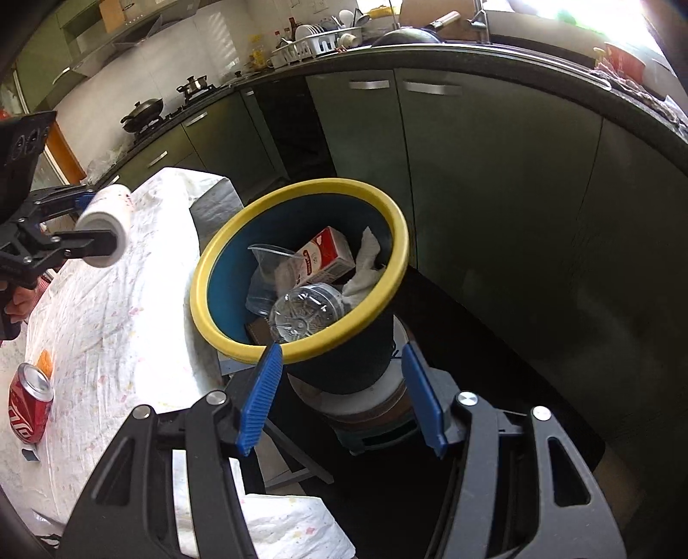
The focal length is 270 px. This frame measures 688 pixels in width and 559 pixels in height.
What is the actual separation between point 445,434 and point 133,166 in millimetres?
1789

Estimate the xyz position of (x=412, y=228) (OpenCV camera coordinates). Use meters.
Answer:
(0.218, -0.165, 0.778)

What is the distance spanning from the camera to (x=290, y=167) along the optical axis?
136.3 centimetres

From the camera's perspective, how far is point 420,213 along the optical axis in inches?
26.98

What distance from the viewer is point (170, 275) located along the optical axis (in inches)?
9.48

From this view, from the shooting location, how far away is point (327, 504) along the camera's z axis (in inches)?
22.85

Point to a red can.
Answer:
(29,402)

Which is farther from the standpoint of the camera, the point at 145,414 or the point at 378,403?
the point at 378,403

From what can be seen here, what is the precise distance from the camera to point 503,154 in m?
0.35

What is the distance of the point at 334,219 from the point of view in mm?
336

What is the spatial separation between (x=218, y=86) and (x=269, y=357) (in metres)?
2.02

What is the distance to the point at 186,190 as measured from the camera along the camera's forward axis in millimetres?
461

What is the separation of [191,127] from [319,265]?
150.8 cm

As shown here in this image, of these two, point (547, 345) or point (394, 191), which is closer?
point (547, 345)

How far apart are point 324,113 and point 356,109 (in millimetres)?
190

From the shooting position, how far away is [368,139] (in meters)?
0.65

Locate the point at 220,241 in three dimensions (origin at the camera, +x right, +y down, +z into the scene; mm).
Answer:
(-149, -51, 302)

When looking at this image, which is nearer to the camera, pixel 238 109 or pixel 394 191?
pixel 394 191
